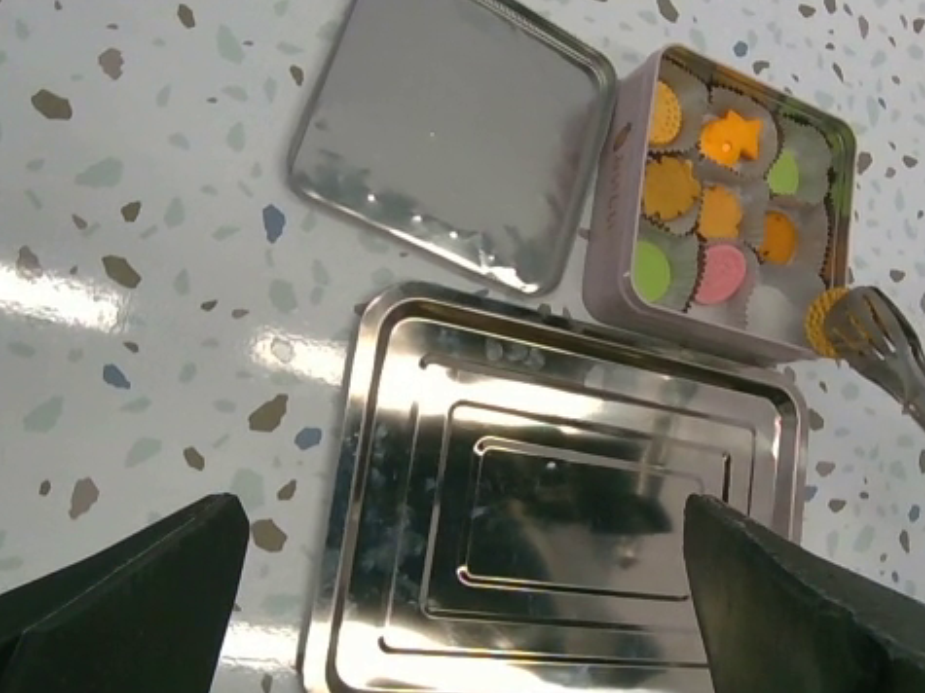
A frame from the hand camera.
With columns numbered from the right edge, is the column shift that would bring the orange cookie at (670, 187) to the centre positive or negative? Positive
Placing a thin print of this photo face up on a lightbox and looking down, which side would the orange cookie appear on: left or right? Right
